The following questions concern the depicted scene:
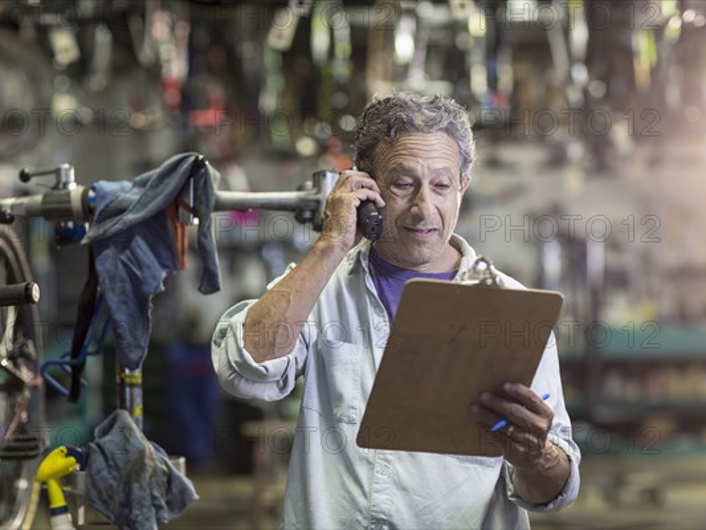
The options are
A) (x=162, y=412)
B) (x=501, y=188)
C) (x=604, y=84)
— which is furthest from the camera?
(x=501, y=188)

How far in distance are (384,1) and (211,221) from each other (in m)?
3.37

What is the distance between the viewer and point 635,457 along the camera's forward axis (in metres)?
10.2

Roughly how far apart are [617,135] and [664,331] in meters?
3.85

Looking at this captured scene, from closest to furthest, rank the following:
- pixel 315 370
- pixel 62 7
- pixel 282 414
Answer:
pixel 315 370
pixel 62 7
pixel 282 414

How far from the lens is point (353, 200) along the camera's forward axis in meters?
2.47

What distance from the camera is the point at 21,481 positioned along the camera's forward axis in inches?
144

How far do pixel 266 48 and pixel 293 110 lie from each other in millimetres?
427

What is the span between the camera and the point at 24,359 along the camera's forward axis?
366 cm

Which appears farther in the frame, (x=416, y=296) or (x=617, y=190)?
(x=617, y=190)

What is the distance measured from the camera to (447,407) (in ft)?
7.33

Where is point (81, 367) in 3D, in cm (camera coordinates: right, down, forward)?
(-68, 26, 311)

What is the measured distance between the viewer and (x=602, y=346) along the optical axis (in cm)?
986

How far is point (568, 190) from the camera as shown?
37.4ft

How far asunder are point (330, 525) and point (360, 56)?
809 cm

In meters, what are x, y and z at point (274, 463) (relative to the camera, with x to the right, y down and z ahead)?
(-0.50, 1.27, 8.04)

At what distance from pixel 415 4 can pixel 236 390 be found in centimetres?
348

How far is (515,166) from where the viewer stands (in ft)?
29.1

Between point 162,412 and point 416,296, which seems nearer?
point 416,296

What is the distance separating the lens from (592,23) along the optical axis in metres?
6.45

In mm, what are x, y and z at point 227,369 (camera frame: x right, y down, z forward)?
(-243, 201, 2410)

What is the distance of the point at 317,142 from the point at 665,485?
4.13 meters
